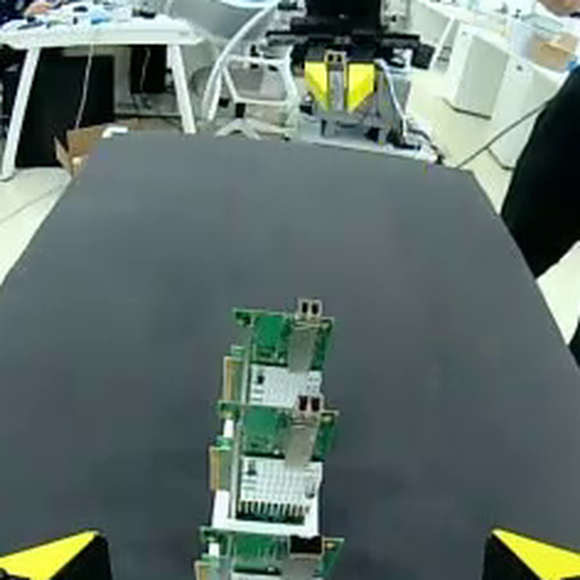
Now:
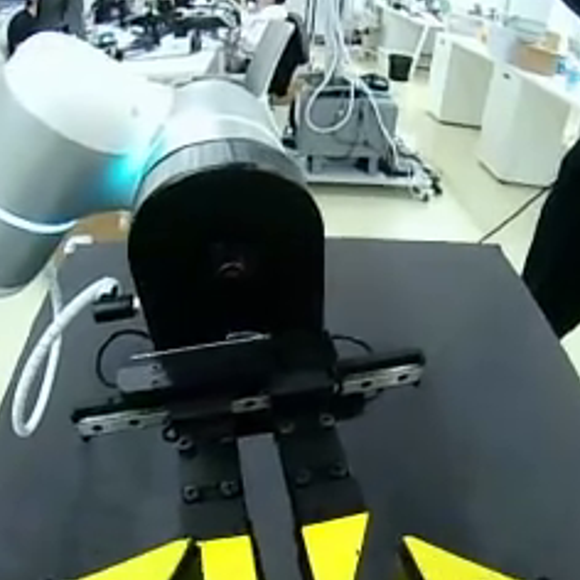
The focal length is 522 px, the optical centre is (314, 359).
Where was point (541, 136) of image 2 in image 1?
hidden
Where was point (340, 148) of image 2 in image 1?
[353, 116]
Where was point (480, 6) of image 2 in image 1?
[507, 5]
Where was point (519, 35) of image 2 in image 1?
[536, 31]
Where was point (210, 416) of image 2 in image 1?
moved
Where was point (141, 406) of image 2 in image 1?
moved
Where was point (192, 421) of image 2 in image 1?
moved
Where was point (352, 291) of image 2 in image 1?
[341, 179]
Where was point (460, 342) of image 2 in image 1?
[425, 221]
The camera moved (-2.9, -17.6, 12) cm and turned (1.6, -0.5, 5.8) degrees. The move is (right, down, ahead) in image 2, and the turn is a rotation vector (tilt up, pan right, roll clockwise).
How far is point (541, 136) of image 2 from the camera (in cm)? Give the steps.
Same point in image 1: hidden, so can't triangulate
Estimated depth: about 271.0 cm
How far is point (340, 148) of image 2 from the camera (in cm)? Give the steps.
Same point in image 1: (353, 116)
Lens distortion: too large to triangulate
Estimated depth: about 243.3 cm
